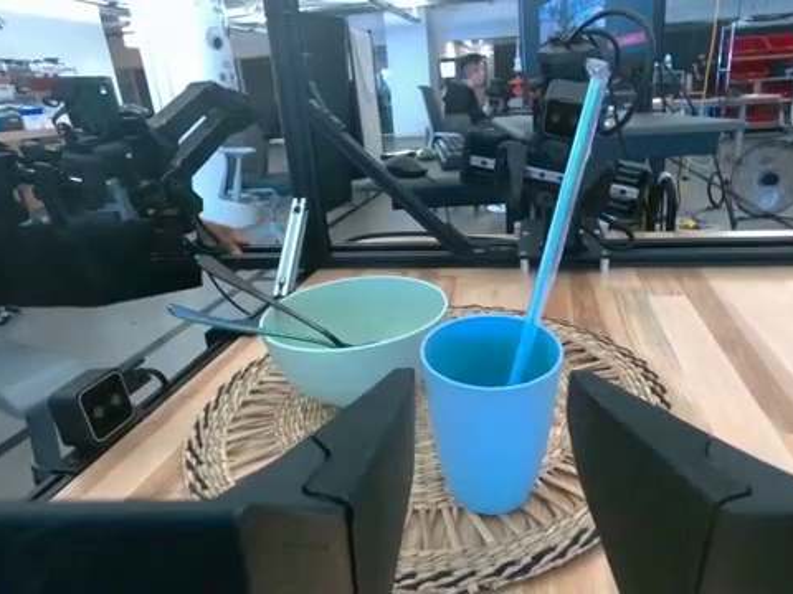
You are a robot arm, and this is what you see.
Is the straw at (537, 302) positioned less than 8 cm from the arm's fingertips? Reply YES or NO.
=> NO
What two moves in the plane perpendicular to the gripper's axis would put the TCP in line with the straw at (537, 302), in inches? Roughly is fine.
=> right 2 in, down 2 in
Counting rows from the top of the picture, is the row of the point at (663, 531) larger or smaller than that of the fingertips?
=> larger
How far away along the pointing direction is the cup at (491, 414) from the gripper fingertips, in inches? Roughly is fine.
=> 5 in
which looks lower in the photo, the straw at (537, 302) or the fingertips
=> the fingertips
